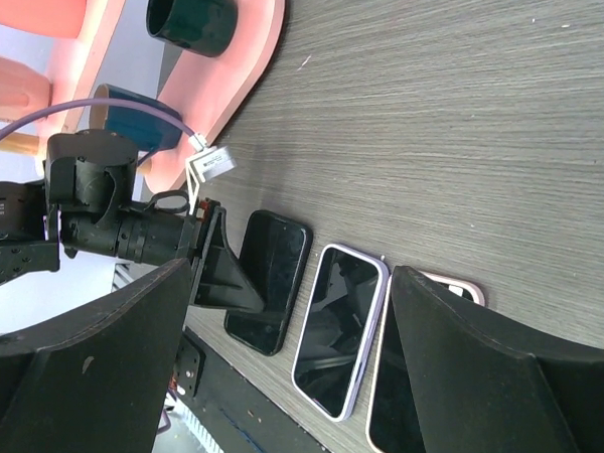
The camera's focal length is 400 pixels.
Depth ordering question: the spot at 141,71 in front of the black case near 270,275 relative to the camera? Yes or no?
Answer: No.
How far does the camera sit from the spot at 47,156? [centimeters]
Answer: ~31.7 centimeters.
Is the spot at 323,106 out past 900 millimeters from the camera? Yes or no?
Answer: No.
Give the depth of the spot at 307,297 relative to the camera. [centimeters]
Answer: ~40.6 centimeters.
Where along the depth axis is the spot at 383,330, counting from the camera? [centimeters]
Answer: ~32.2 centimeters.
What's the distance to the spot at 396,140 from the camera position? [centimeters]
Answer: ~34.0 centimeters.
